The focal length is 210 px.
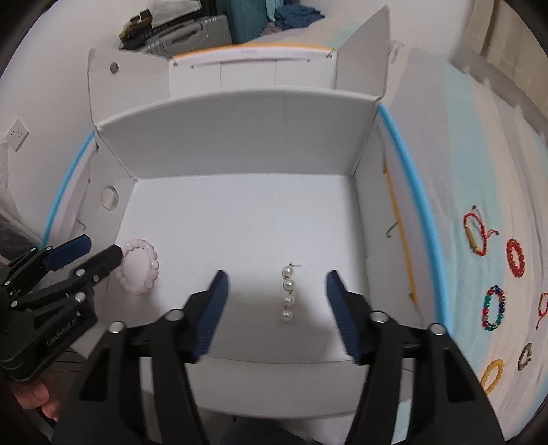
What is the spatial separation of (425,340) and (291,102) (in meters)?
0.203

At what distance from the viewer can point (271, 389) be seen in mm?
164

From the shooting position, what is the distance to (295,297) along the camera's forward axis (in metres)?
0.202

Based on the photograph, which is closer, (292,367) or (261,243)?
(292,367)

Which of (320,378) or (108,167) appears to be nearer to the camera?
(320,378)

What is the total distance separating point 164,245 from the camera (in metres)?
0.230

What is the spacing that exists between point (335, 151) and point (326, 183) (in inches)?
1.77

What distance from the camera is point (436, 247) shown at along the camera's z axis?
10.0cm

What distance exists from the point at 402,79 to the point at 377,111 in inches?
19.43

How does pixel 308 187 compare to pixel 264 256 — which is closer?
pixel 264 256

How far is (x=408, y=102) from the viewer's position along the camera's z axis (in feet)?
1.223

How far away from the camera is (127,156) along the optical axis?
0.739 ft

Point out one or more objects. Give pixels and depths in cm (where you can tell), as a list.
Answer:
- white box (240, 219): 24.1 cm
- pearl strand (289, 298)

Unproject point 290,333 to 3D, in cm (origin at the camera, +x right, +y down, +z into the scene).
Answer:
(1.1, 10.8, 18.6)

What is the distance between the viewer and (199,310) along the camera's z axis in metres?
0.078

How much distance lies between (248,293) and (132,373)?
0.160 metres

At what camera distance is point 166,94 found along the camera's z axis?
1.093 ft

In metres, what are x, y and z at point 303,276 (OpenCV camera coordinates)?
(0.025, 0.055, 0.211)
